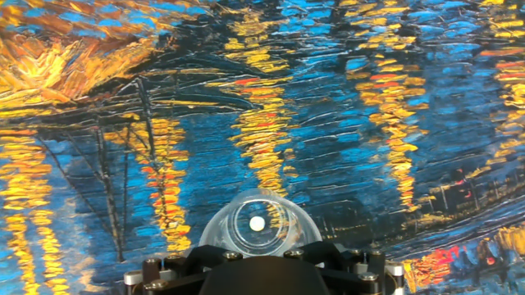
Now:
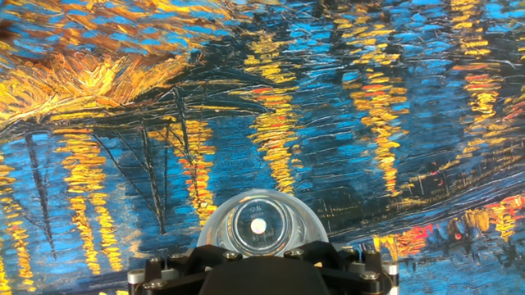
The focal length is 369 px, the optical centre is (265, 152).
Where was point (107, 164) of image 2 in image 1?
[53, 173]
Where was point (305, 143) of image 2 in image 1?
[300, 147]
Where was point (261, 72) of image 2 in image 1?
[245, 59]
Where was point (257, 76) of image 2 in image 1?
[241, 64]
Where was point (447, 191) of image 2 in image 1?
[476, 204]
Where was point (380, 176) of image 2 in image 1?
[393, 187]
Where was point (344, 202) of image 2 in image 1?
[348, 220]
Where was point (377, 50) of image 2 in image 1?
[389, 32]
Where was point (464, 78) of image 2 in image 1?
[495, 65]
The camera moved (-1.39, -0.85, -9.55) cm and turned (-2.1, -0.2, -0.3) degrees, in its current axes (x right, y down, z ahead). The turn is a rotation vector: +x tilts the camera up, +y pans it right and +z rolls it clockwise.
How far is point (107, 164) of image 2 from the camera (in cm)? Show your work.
Same point in image 1: (53, 173)
Lens distortion: small
Without the rotation = (53, 173) rotated by (2.1, 0.2, 0.3) degrees = (55, 158)
Disparity in x = 55 − 107 = -52 px
Pixels from centre = 55 − 265 = -210 px
Depth = (focal length × move right − pixels from centre × move ahead) ÷ disparity = (369 × (-1.39) − (-210) × (-9.55)) ÷ (-52) = (-512.91 − 2005.5) ÷ (-52) = -2518.41 ÷ (-52) = 48.4 cm
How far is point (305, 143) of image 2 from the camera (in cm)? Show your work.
Same point in image 1: (300, 147)
Lens distortion: small
Without the rotation = (300, 147) rotated by (2.1, 0.2, 0.3) degrees = (301, 134)
Disparity in y = 134 − 143 = -9 px, too small to triangulate
Depth by eye ≈ 49.3 cm
